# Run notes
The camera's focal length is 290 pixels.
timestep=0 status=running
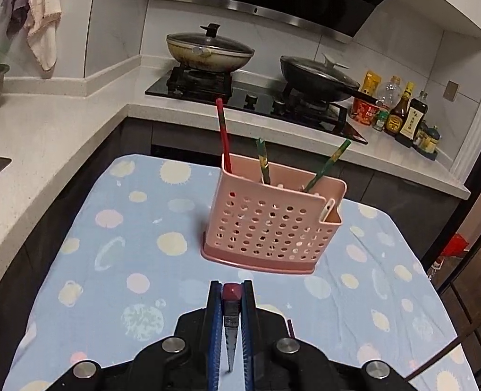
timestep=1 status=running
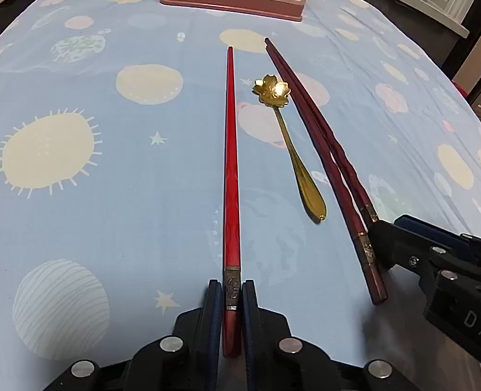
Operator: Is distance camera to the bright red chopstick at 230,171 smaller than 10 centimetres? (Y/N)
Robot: N.
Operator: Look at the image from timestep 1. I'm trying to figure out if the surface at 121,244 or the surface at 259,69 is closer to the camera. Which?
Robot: The surface at 121,244.
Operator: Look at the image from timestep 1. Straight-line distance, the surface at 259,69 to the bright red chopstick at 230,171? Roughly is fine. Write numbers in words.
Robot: Twelve centimetres.
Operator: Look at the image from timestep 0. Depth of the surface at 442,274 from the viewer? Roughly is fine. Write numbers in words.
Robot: One hundred thirty-four centimetres.
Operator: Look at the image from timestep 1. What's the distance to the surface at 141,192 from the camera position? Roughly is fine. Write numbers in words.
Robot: Fourteen centimetres.
